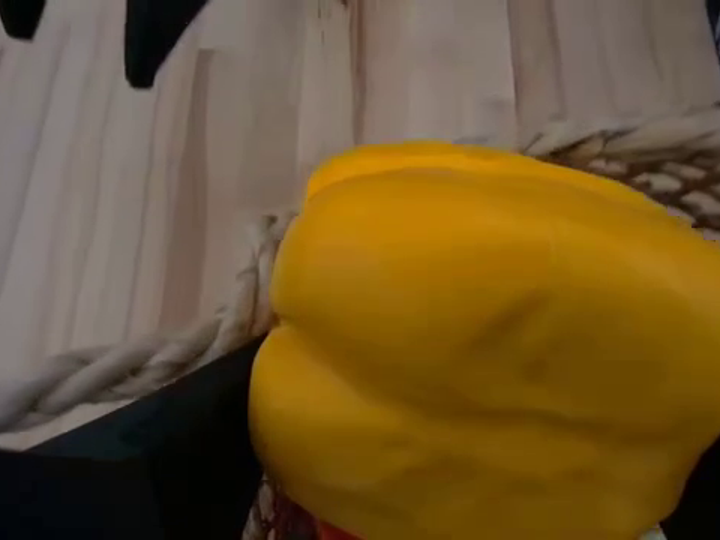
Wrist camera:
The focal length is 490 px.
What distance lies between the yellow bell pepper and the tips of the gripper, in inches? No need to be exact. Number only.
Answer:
2
